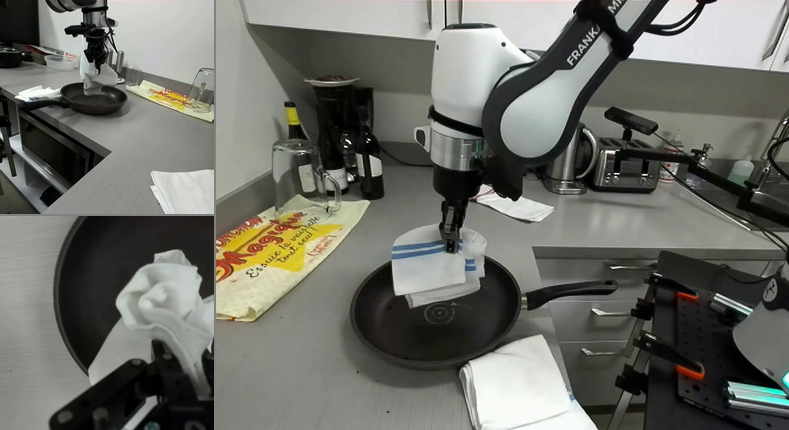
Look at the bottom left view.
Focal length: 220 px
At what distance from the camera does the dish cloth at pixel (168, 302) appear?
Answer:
It's roughly 14.3 cm from the lens.
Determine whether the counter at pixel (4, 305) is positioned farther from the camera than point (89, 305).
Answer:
Yes.
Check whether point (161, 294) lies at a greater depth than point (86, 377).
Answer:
No.
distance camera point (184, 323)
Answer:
Approximately 13.1 cm.
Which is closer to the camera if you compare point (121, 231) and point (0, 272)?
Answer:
Should be point (121, 231).
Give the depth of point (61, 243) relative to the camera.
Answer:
The camera is 31.2 cm from point (61, 243).
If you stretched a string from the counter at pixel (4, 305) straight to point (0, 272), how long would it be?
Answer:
~5.3 cm
